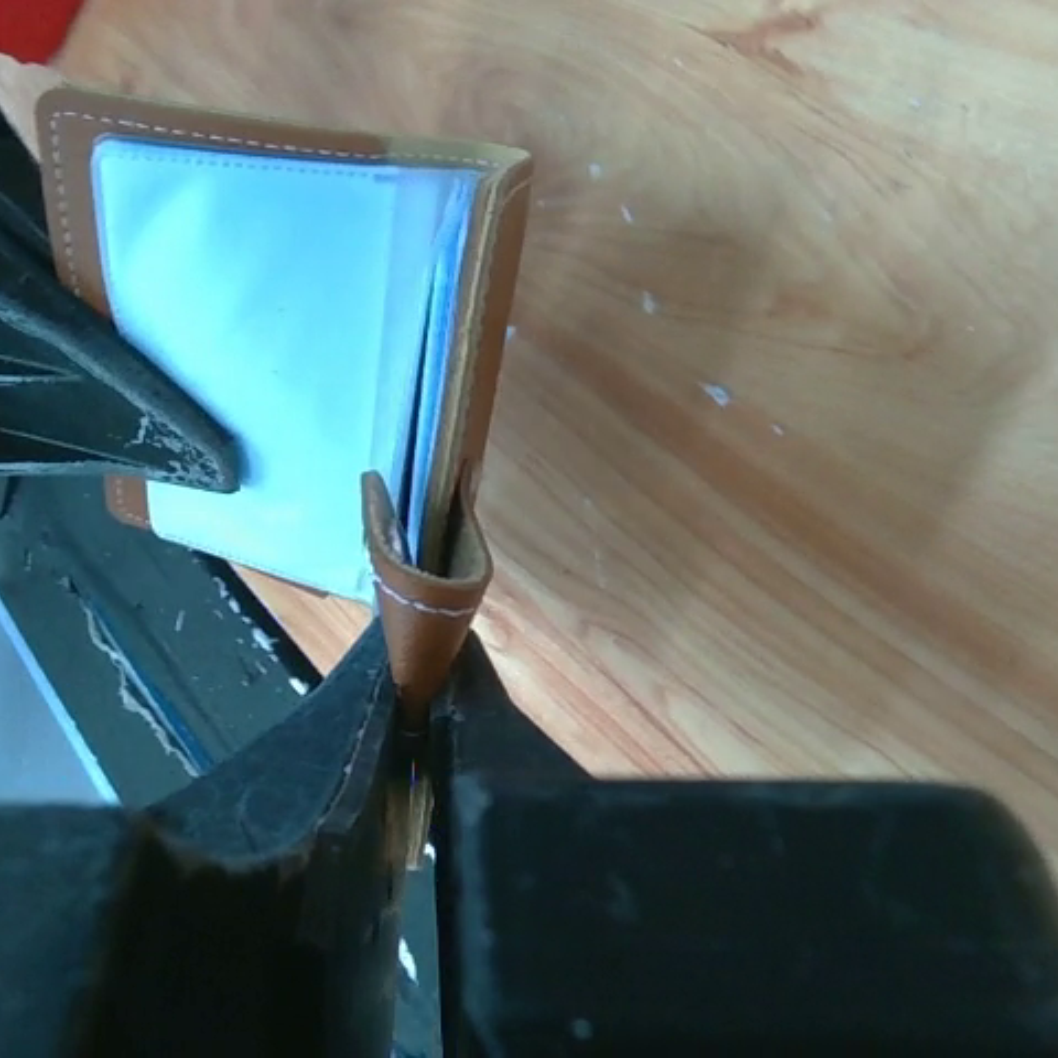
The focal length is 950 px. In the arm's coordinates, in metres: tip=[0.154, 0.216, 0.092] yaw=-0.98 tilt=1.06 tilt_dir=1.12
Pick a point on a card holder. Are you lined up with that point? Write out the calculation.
Card holder: pixel (294, 252)
Where the gripper would land, going straight down: (677, 599)
Offset right in the picture: about -0.026 m
Offset up in the picture: about 0.064 m
Picture right, in the arm's axes = (cos(yaw), sin(yaw)) = (cos(-0.98), sin(-0.98)) = (0.557, -0.830)
Picture up, in the arm's axes = (-sin(yaw), cos(yaw)) = (0.830, 0.557)
Move = offset right * picture right + offset up * picture up = -0.026 * (0.557, -0.830) + 0.064 * (0.830, 0.557) = (0.039, 0.057) m
Target = tip + move = (0.154, 0.216) + (0.039, 0.057) = (0.193, 0.273) m
Distance to move = sqrt(0.039^2 + 0.057^2) = 0.069 m
Lined up (within 0.02 m)? 0.069 >= 0.02, so no
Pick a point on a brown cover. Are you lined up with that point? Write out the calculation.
Brown cover: pixel (428, 600)
Where the gripper would land, going straight down: (677, 599)
Offset right in the picture: about 0.026 m (as if seen from straight overhead; perspective puts the point's pixel left of the landing spot)
Offset up in the picture: about 0.009 m
Picture right, in the arm's axes = (cos(yaw), sin(yaw)) = (cos(-0.98), sin(-0.98)) = (0.557, -0.830)
Picture up, in the arm's axes = (-sin(yaw), cos(yaw)) = (0.830, 0.557)
Move = offset right * picture right + offset up * picture up = 0.026 * (0.557, -0.830) + 0.009 * (0.830, 0.557) = (0.022, -0.017) m
Target = tip + move = (0.154, 0.216) + (0.022, -0.017) = (0.176, 0.199) m
Distance to move = sqrt(0.022^2 + (-0.017)^2) = 0.028 m
Lined up (within 0.02 m)? 0.028 >= 0.02, so no
